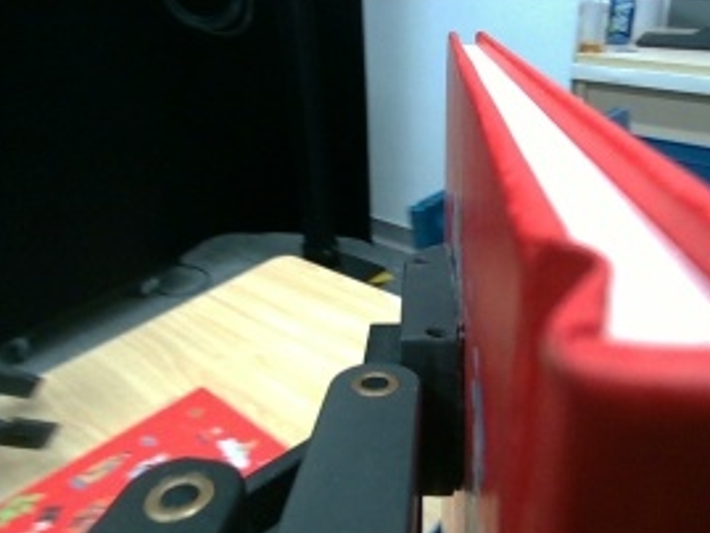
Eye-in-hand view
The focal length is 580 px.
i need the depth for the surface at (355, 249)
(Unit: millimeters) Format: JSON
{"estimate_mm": 2098}
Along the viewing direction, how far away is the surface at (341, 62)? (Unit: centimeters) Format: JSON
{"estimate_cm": 162.3}
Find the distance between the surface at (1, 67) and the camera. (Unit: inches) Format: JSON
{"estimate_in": 53.0}
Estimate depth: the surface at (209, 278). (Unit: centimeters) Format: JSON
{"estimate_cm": 207.2}
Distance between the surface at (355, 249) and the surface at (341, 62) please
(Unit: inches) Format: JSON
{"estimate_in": 27.6}
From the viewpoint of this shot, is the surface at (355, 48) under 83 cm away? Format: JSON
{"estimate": false}
